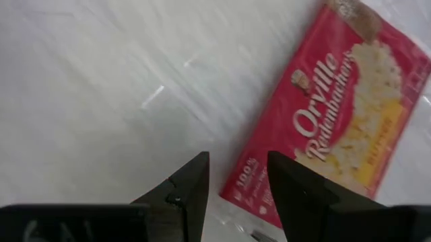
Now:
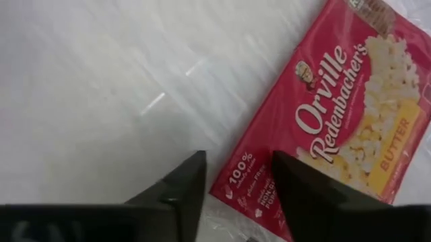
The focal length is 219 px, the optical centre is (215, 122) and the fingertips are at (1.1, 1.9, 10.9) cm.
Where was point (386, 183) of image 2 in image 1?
[372, 176]
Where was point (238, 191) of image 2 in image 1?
[245, 192]
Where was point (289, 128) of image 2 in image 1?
[288, 132]
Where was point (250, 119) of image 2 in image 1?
[253, 125]
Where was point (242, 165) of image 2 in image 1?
[247, 169]
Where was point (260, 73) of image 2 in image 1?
[256, 83]
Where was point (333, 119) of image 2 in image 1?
[325, 121]
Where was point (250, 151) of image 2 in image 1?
[253, 156]
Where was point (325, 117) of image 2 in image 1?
[319, 120]
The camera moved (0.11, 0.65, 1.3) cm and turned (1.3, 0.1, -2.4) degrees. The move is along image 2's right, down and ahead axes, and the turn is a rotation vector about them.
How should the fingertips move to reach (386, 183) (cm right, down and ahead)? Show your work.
Same point in image 1: (372, 176)
Lens distortion: small
Corrected for the turn = (372, 176) rotated by (-1.3, -0.1, 2.4) degrees = (370, 188)
Shift in x = 370 - 386 = -16 px
Pixels from centre = 370 - 215 = 155 px
Depth = (focal length · move right - pixels from centre · move ahead) / shift = (219 · 0.11 - 155 · 1.3) / (-16) = (24.09 - 201.5) / (-16) = -177.41 / (-16) = 11.1 cm
Right of the camera = (x - centre x) · depth / focal length = (386 - 215) · 11.1 / 219 = 8.7 cm
Down from the camera = (y - centre y) · depth / focal length = (183 - 122) · 11.1 / 219 = 3.1 cm
From the fingertips = (right, down, depth) - fingertips = (8.7, 3.1, 11.1) - (1.1, 1.9, 10.9) = (7.6, 1.2, 0.2) cm
Between the fingers? no
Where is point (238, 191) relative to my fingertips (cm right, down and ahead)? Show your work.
Same point in image 1: (245, 192)
Lens distortion: small
Corrected for the turn = (245, 192) rotated by (-1.3, -0.1, 2.4) degrees = (242, 199)
Shift in y = 199 - 191 = 8 px, too small to triangulate
Depth by eye ≈ 9.2 cm
Right of the camera = (x - centre x) · depth / focal length = (238 - 215) · 9.2 / 219 = 1.0 cm
Down from the camera = (y - centre y) · depth / focal length = (191 - 122) · 9.2 / 219 = 2.9 cm
From the fingertips = (right, down, depth) - fingertips = (1.0, 2.9, 9.2) - (1.1, 1.9, 10.9) = (-0.1, 1.0, -1.7) cm
Between the fingers? yes
